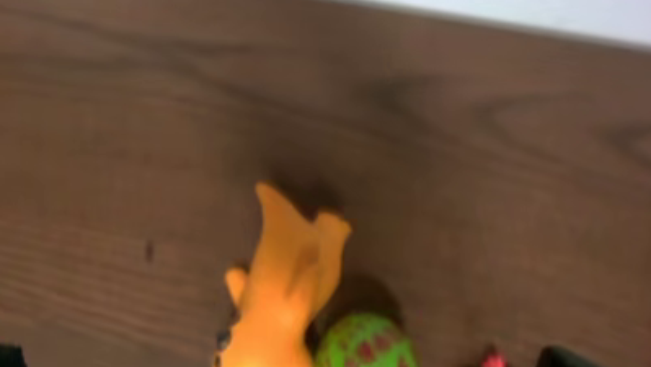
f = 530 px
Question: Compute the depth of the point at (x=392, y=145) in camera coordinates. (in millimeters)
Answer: Roughly 464 millimeters

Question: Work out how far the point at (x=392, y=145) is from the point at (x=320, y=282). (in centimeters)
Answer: Roughly 16.0 centimeters

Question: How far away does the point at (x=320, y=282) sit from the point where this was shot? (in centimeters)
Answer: Roughly 35.3 centimeters

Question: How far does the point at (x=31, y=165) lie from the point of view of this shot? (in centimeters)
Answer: Roughly 43.7 centimeters

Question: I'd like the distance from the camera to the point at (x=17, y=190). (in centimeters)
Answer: Roughly 42.7 centimeters

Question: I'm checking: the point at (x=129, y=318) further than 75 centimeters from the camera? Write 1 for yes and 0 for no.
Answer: 0

